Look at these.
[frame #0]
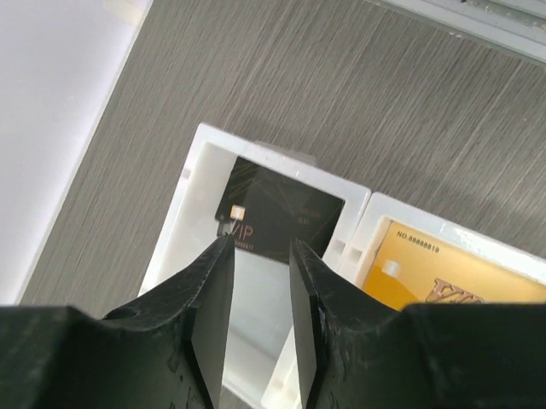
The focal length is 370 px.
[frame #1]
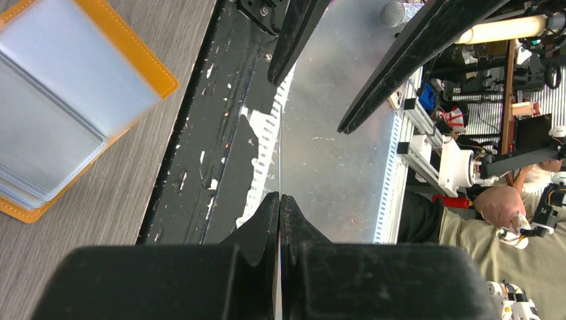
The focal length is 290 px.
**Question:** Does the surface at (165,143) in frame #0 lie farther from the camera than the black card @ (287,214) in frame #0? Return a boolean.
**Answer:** true

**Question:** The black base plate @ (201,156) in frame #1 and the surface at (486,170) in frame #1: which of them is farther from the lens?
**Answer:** the surface at (486,170) in frame #1

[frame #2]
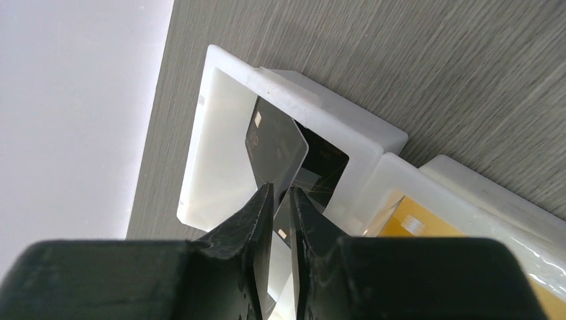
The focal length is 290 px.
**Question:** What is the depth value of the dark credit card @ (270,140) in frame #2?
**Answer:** 19.3 centimetres

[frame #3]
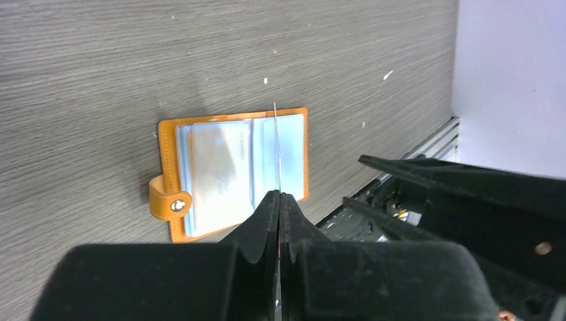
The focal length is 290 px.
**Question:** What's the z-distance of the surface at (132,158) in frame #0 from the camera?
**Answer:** 37.0 centimetres

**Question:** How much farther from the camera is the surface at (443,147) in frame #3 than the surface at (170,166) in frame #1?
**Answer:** 37.1 centimetres

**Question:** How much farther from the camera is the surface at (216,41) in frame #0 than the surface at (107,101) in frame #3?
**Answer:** 14.5 centimetres

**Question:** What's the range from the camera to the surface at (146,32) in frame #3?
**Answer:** 19.6 centimetres

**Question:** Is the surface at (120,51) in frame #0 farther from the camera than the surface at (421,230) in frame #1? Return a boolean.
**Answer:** false

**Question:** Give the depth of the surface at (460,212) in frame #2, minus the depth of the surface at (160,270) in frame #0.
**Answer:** -15.7 centimetres

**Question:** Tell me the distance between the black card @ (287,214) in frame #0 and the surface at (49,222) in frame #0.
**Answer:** 31.5 centimetres

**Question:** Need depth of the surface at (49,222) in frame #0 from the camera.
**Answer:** 42.0 centimetres

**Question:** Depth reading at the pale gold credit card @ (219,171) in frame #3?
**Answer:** 24.4 centimetres

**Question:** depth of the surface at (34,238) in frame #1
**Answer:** 21.1 centimetres

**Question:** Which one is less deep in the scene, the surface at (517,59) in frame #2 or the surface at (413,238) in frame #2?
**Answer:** the surface at (413,238) in frame #2

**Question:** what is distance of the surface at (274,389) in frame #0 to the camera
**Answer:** 21.3 centimetres

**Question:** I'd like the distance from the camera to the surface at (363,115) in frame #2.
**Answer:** 17.7 centimetres

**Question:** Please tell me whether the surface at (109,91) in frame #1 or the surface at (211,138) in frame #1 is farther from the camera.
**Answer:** the surface at (211,138) in frame #1

